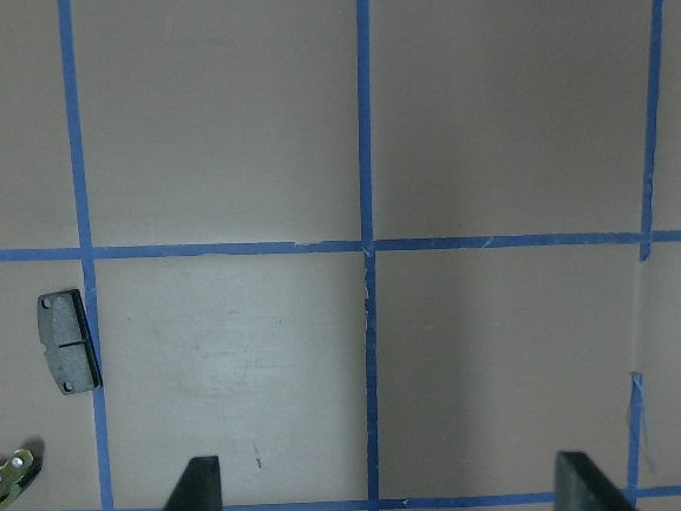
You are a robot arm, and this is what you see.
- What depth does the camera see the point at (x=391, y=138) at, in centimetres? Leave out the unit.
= 45.8
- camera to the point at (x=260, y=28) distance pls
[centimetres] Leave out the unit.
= 44.5
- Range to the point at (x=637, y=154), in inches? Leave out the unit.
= 18.3
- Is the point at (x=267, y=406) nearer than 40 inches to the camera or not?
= Yes.
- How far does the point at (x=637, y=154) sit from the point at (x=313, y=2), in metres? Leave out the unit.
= 0.301
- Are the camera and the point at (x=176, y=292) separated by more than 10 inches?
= Yes.
